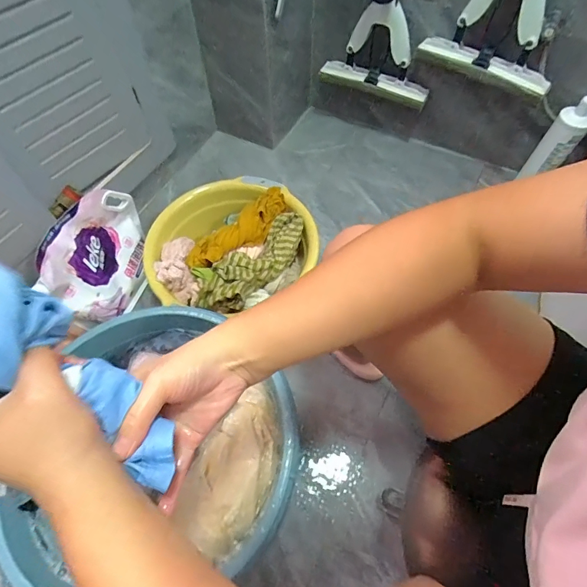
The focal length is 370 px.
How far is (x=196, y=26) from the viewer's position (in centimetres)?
91.9

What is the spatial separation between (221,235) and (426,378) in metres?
0.513

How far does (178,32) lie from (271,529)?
108.8 cm

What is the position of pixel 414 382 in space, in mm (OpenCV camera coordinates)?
(132, 97, 409)

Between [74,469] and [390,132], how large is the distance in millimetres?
1279

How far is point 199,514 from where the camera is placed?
57.3 centimetres

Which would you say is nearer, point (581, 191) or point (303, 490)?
point (581, 191)

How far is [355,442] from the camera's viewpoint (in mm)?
739

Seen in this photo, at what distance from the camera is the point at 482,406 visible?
1.248 ft

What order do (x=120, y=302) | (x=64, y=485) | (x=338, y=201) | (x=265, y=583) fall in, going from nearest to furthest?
1. (x=64, y=485)
2. (x=265, y=583)
3. (x=120, y=302)
4. (x=338, y=201)

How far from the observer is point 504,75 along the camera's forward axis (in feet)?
2.949

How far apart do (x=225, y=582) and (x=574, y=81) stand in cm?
120.0

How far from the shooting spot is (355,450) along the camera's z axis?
73.1 cm

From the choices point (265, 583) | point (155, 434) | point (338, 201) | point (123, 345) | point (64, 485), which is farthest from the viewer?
point (338, 201)

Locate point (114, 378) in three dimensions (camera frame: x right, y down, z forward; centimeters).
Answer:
(-12.8, 6.1, 26.6)

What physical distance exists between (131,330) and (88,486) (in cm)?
50.9

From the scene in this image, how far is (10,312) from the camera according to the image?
234mm

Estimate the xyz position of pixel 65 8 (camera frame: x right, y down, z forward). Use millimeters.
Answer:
(-402, -502, 658)

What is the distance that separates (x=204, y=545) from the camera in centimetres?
55.3

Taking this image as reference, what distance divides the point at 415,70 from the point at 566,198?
0.954 metres

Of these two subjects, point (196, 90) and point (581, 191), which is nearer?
point (581, 191)

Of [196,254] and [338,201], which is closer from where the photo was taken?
[196,254]

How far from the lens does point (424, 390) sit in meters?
0.408
